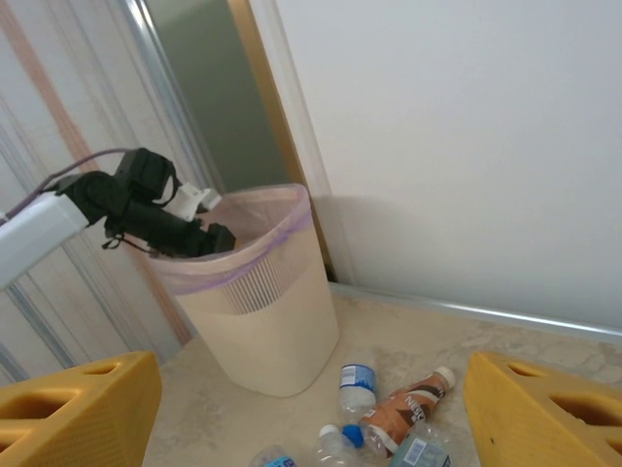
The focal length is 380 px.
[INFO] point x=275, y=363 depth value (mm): 625
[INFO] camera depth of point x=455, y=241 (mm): 755
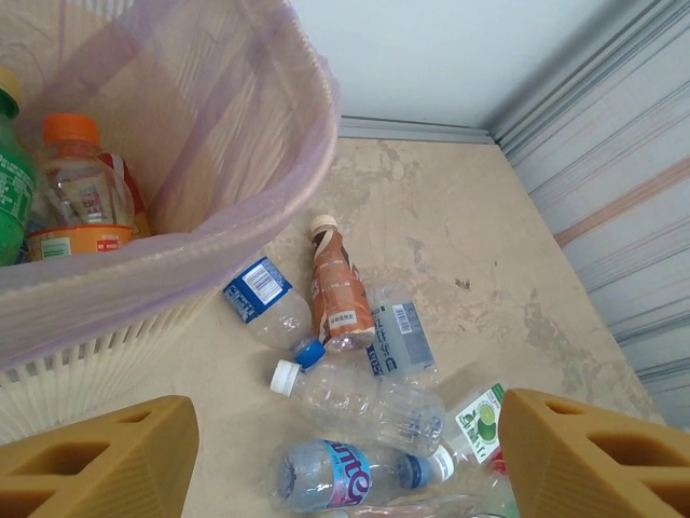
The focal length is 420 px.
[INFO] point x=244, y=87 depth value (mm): 213
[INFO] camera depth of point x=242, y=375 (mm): 401
